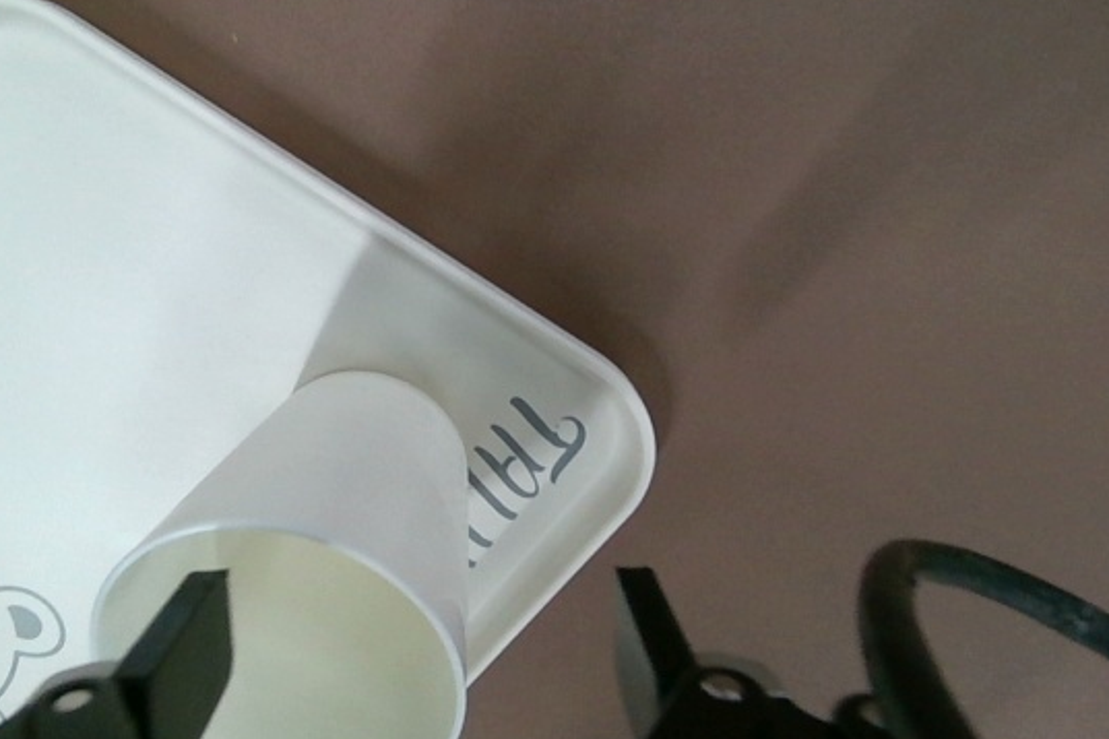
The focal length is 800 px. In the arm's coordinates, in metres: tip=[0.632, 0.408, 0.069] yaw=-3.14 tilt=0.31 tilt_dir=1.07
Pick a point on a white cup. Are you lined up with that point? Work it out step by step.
White cup: at (333, 517)
Spot straight below the gripper: (447, 499)
Error right in the image ~ -0.014 m
Error up in the image ~ 0.023 m, after correcting for the viewing angle (in raw pixels, the point is below the landing spot)
Image right, in the arm's axes = (cos(yaw), sin(yaw)) = (cos(-3.14), sin(-3.14)) = (-1.000, -0.002)
Image up, in the arm's axes = (-sin(yaw), cos(yaw)) = (0.002, -1.000)
Move = error right * image right + error up * image up = -0.014 * (-1.000, -0.002) + 0.023 * (0.002, -1.000) = (0.014, -0.023) m
Target = tip + move = (0.632, 0.408) + (0.014, -0.023) = (0.646, 0.385) m
Length of the move = sqrt(0.014**2 + (-0.023)**2) = 0.027 m
Lined up (within 0.02 m)? 0.027 >= 0.02, so no
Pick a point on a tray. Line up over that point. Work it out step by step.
Tray: at (89, 277)
Spot straight below the gripper: (447, 499)
Error right in the image ~ -0.107 m
Error up in the image ~ 0.040 m
Image right, in the arm's axes = (cos(yaw), sin(yaw)) = (cos(-3.14), sin(-3.14)) = (-1.000, -0.002)
Image up, in the arm's axes = (-sin(yaw), cos(yaw)) = (0.002, -1.000)
Move = error right * image right + error up * image up = -0.107 * (-1.000, -0.002) + 0.040 * (0.002, -1.000) = (0.107, -0.040) m
Target = tip + move = (0.632, 0.408) + (0.107, -0.040) = (0.739, 0.368) m
Length of the move = sqrt(0.107**2 + (-0.040)**2) = 0.114 m
Lined up before the move (within 0.02 m)? 0.114 >= 0.02, so no
